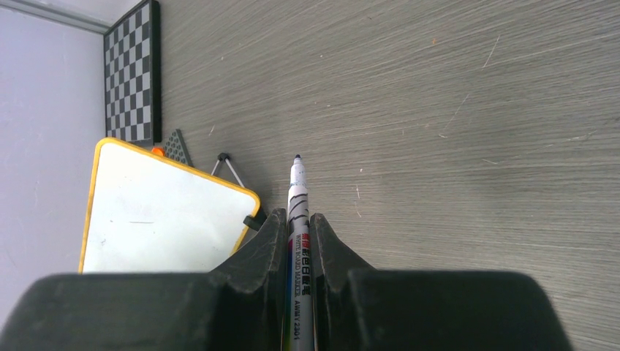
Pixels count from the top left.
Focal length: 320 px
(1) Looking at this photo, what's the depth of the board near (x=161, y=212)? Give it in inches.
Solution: 16.8 in
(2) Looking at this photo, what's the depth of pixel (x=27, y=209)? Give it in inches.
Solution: 29.5 in
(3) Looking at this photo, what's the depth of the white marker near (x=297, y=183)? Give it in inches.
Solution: 6.3 in
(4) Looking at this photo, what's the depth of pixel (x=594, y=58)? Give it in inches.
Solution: 9.0 in
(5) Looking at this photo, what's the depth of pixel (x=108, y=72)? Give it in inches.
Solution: 32.7 in
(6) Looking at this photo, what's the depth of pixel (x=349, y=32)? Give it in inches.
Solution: 14.3 in
